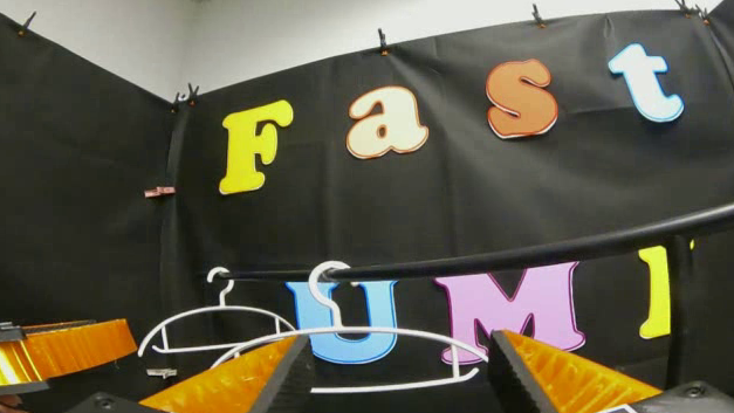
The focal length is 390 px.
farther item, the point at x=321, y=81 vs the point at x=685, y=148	The point at x=321, y=81
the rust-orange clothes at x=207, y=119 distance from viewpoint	Can't see any rust-orange clothes
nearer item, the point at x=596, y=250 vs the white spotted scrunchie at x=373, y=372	Can't see any white spotted scrunchie
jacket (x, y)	Not visible
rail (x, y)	x=530, y=252
